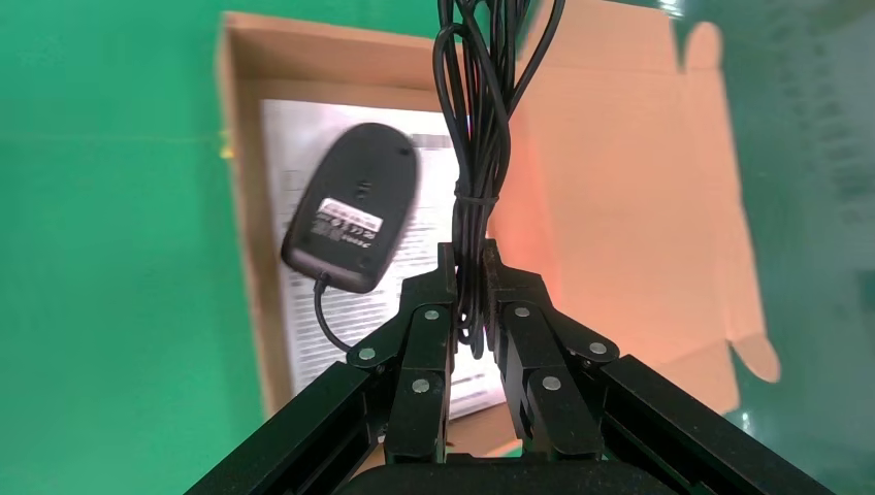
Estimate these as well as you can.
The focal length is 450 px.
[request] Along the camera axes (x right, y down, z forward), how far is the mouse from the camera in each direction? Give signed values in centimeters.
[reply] [-4.9, -2.6, 25.8]
